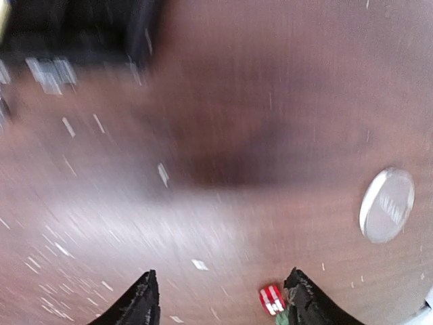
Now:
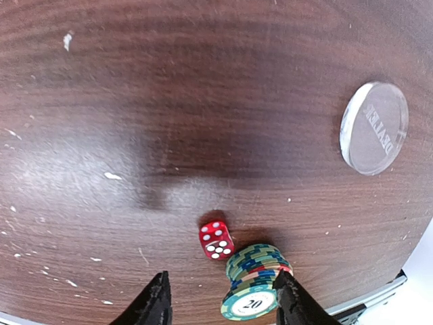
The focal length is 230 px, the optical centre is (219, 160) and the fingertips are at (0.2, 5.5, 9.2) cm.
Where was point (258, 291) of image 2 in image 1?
out of view
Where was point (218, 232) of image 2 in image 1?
[272, 294]
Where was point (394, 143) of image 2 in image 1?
[402, 214]
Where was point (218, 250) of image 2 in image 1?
[274, 308]
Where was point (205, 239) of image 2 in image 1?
[264, 300]
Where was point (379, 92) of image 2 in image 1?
[391, 182]
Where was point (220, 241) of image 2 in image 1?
[275, 300]
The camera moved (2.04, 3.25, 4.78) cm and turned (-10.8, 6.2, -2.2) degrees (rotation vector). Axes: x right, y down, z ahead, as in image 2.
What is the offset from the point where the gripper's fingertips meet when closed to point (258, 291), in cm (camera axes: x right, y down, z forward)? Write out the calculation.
Match in image 1: out of view, so can't triangulate
Estimated depth ≈ 11.3 cm
Right of the camera ≈ 2.1 cm
Down from the camera ≈ 7.3 cm
From the fingertips = (right, down, depth) − fingertips = (2.1, 7.3, 11.3) − (0.2, 5.5, 9.2) = (1.9, 1.8, 2.1) cm
Between the fingers? no
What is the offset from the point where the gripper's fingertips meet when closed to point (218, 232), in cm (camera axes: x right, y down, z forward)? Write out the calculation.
Match in image 1: (272, 294)
Lens distortion: too large to triangulate
Estimated depth ≈ 12.0 cm
Right of the camera ≈ -0.1 cm
Down from the camera ≈ 3.9 cm
From the fingertips = (right, down, depth) − fingertips = (-0.1, 3.9, 12.0) − (0.2, 5.5, 9.2) = (-0.3, -1.6, 2.8) cm
Between the fingers? no
